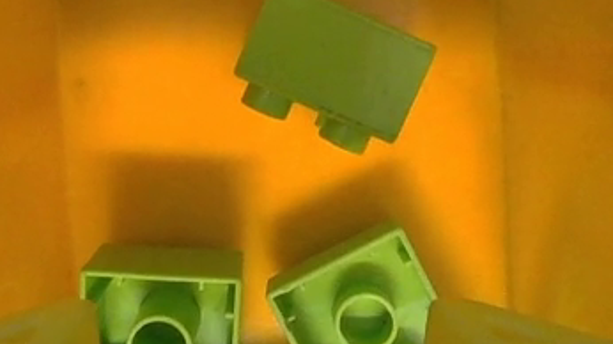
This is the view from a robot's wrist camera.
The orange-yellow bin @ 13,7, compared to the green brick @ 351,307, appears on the left side in the image.
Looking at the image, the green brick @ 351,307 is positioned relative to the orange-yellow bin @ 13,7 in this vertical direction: down.
